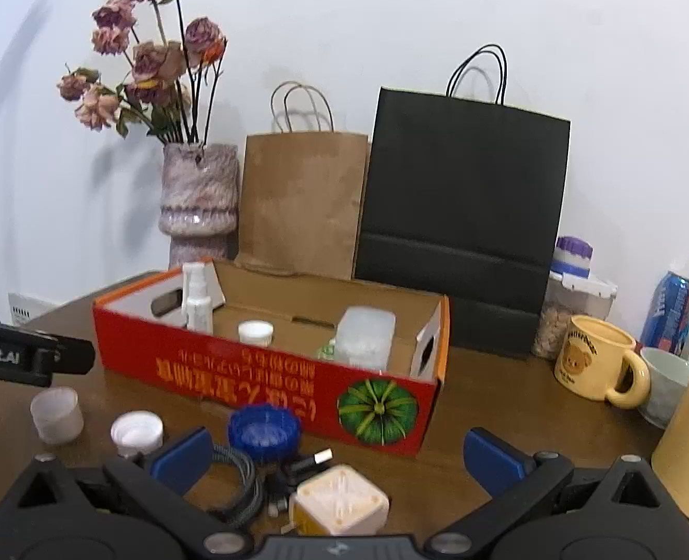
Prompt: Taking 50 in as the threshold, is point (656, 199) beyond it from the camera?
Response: No

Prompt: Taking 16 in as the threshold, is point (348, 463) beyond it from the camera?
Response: No

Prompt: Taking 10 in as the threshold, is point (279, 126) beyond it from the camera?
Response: Yes

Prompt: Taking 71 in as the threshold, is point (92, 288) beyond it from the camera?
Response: No

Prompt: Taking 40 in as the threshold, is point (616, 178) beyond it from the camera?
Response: No

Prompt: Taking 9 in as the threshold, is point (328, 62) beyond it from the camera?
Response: Yes

